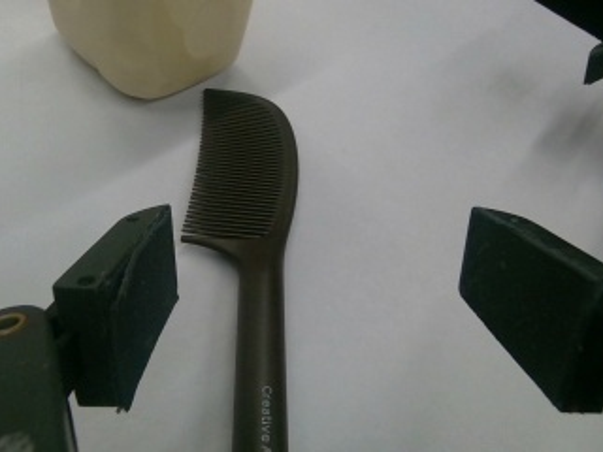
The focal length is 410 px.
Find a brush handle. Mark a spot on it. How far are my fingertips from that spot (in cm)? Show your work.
Where the fingertips would meet: pixel (313, 233), depth ≈ 11.2 cm
Brush handle: pixel (260, 409), depth ≈ 14.0 cm
Ahead = object depth - fingertip depth = 14.0 - 11.2 = 2.8 cm
Right of the fingertips ≈ -1.5 cm
Down from the fingertips ≈ 6.1 cm
Total distance = sqrt(ahead^2 + right^2 + down^2) = sqrt(2.8^2 + (-1.5)^2 + 6.1^2) = 6.9 cm
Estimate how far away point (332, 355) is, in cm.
17.3
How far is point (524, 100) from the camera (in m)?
0.324
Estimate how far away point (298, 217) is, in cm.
20.6
